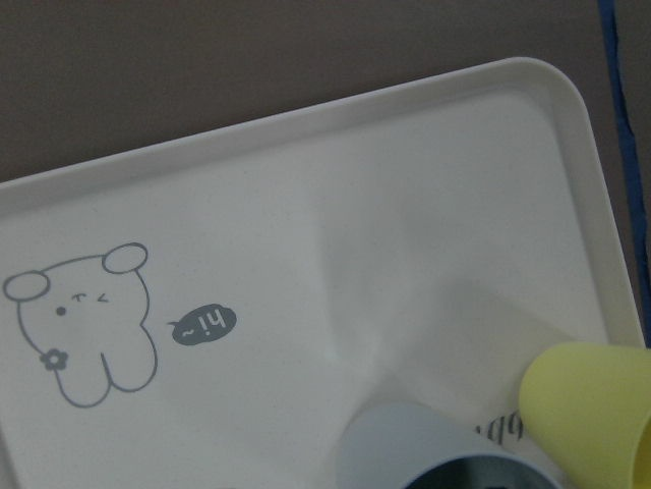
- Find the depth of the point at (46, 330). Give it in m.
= 0.201
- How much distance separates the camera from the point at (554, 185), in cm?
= 24.3
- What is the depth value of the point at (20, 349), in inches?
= 7.8
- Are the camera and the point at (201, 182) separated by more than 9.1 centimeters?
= yep
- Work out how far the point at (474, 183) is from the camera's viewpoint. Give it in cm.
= 23.5
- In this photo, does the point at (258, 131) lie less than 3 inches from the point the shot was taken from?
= nope
